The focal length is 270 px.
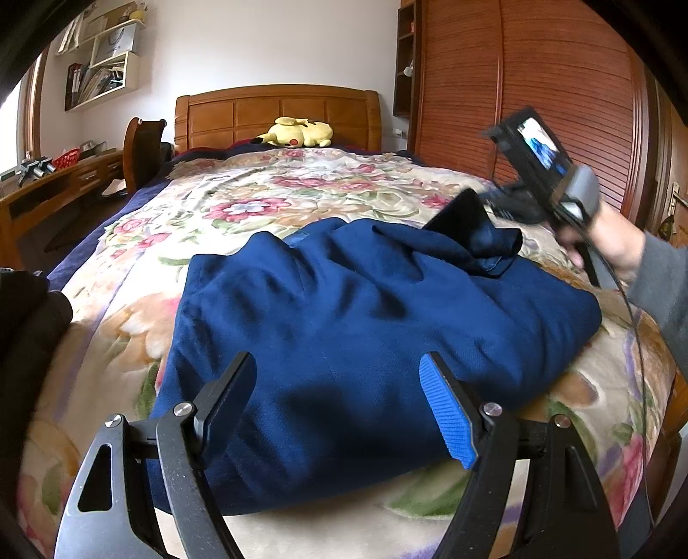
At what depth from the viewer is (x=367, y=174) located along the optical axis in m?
0.95

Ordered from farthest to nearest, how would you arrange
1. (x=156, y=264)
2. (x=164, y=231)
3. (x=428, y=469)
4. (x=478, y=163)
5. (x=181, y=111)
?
1. (x=181, y=111)
2. (x=478, y=163)
3. (x=164, y=231)
4. (x=156, y=264)
5. (x=428, y=469)

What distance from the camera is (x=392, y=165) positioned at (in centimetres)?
116.0

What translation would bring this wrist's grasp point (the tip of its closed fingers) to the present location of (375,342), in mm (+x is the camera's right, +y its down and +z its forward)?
(22, -3, 19)

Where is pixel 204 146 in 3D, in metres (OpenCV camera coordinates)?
(-0.837, -0.883, 1.333)

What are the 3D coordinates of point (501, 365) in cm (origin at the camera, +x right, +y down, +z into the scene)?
(9.7, 4.6, 13.1)

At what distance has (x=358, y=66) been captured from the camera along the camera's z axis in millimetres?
1398

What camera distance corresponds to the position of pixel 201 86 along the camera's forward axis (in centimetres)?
116.2

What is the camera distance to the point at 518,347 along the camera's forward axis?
136 mm

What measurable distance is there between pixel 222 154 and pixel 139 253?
111.0cm

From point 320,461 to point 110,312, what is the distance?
309 millimetres

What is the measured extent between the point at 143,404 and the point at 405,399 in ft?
0.63

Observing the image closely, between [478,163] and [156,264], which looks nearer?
[156,264]

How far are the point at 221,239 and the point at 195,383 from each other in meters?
0.33

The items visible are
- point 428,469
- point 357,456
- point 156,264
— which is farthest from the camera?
point 156,264

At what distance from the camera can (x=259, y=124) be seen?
139.5cm

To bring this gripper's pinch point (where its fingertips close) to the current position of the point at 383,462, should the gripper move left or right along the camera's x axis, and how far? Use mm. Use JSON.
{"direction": "right", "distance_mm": 22}

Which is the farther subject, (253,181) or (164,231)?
(253,181)

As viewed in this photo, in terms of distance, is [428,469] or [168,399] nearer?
[168,399]

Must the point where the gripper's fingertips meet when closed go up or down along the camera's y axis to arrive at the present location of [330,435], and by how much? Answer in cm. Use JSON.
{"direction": "down", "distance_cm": 3.0}

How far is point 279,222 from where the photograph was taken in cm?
47.5

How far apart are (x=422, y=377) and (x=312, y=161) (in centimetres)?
124.0

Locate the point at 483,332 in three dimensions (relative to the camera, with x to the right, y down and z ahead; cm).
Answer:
(9.4, 2.9, 15.1)

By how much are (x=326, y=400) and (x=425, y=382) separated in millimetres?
47

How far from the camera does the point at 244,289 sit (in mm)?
228

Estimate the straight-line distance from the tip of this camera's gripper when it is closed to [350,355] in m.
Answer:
0.01

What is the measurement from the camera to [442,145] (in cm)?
125.0
